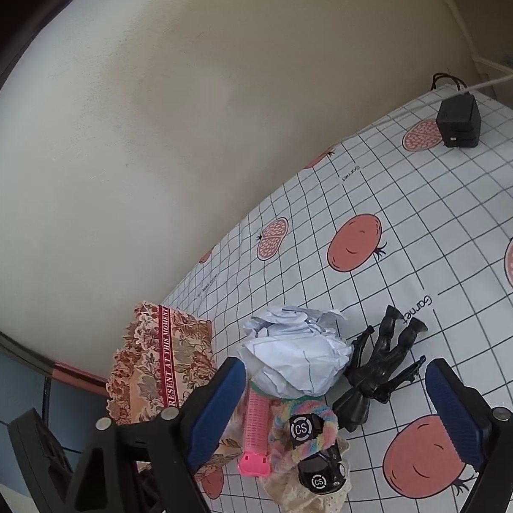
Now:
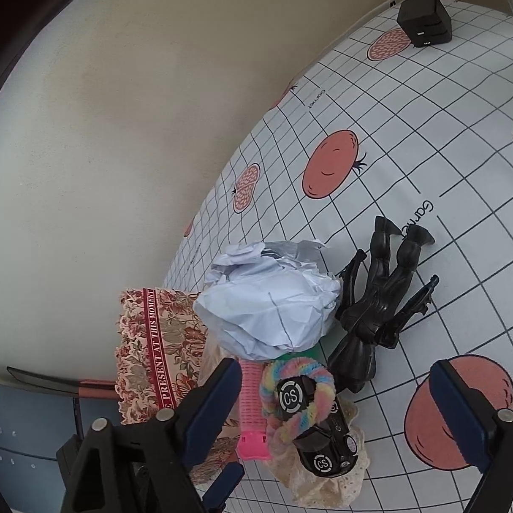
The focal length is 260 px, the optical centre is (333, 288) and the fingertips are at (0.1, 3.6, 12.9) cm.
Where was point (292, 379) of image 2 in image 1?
[304, 416]
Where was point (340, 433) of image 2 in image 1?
[335, 460]
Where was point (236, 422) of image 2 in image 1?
[234, 442]
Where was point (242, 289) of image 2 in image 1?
[283, 345]
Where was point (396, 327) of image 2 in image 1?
[389, 388]
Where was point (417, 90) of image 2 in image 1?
[438, 193]
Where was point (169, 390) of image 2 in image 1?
[176, 404]
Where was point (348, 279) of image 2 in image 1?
[358, 347]
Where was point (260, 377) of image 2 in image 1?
[268, 409]
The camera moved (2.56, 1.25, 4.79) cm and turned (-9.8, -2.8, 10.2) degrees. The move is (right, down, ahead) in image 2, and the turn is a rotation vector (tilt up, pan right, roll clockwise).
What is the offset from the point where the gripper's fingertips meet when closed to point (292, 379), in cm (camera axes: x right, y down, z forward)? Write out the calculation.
Match in image 1: (304, 416)
Lens distortion: noticeable, but triangulation still works here
With the camera's turn undone = (304, 416) rotated by (9.8, 2.8, -10.2) degrees = (336, 366)
Parallax in x = 336 - 292 = 44 px
Pixels from centre = 336 - 333 = 3 px
Depth = (focal length * move right - pixels from centre * move ahead) / parallax = (260 * 2.56 - 3 * 4.79) / 44 = (665.6 - 14.37) / 44 = 651.23 / 44 = 14.8 cm
Right of the camera ~ -2.4 cm
Down from the camera ~ 5.5 cm
From the fingertips = (right, down, depth) - fingertips = (-2.4, 5.5, 14.8) - (0.1, 3.6, 12.9) = (-2.5, 1.9, 1.9) cm
Between the fingers? no
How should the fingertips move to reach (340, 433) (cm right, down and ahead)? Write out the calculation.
Match in image 1: (335, 460)
Lens distortion: too large to triangulate
Depth ~ 12.9 cm
Right of the camera ~ 0.4 cm
Down from the camera ~ 8.1 cm
From the fingertips = (right, down, depth) - fingertips = (0.4, 8.1, 12.9) - (0.1, 3.6, 12.9) = (0.3, 4.5, 0.0) cm
Between the fingers? no
